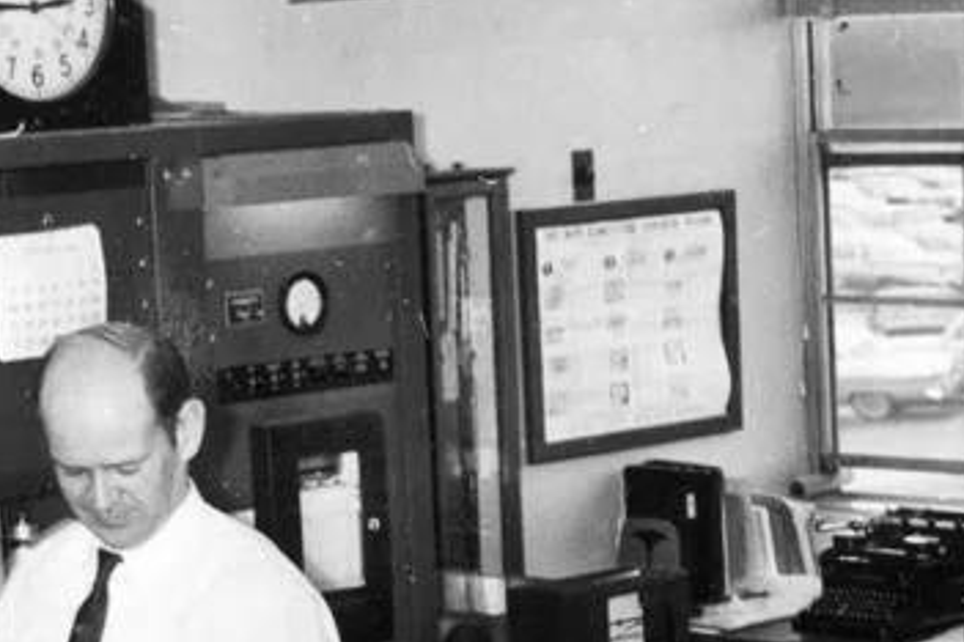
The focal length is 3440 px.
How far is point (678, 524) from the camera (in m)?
7.52
